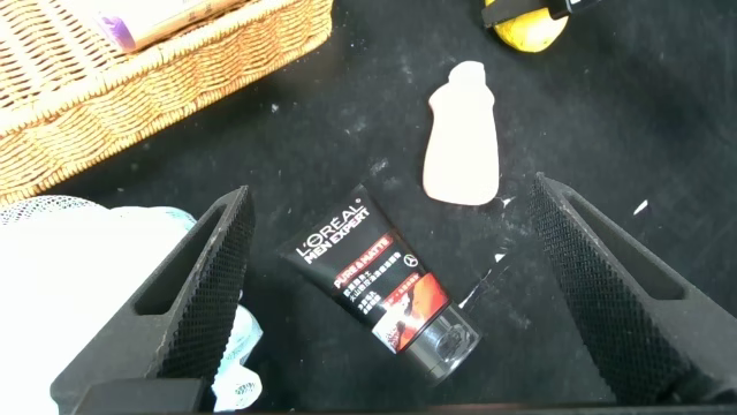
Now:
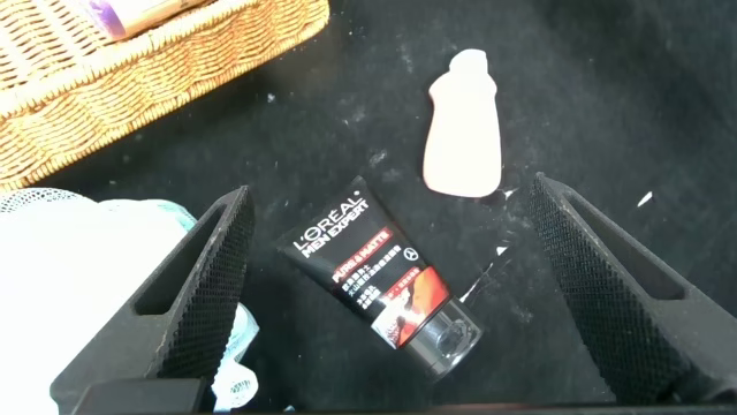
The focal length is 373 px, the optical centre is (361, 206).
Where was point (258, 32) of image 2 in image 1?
[263, 45]
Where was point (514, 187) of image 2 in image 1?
[512, 195]
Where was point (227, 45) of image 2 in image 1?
[233, 57]
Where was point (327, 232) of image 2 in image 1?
[329, 238]
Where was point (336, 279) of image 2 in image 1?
[338, 285]
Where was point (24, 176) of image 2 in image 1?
[36, 184]
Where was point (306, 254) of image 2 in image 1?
[309, 260]
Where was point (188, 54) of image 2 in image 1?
[195, 66]
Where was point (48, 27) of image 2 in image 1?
[61, 40]
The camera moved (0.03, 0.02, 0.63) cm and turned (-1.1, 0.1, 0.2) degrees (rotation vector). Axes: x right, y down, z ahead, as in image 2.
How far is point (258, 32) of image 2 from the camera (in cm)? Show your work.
Match in image 1: (263, 45)
Lens distortion: small
With the camera's turn undone = (263, 45) rotated by (1.1, -0.1, -0.2) degrees = (261, 37)
Shift in y = 37 − 32 = 5 px, too small to triangulate
Estimated depth ≈ 24.6 cm
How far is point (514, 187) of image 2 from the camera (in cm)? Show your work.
Match in image 1: (512, 195)
Lens distortion: small
With the camera's turn undone = (512, 195) rotated by (1.1, -0.1, -0.2) degrees = (511, 187)
Shift in x = 511 − 514 = -3 px, too small to triangulate
Estimated depth ≈ 28.9 cm
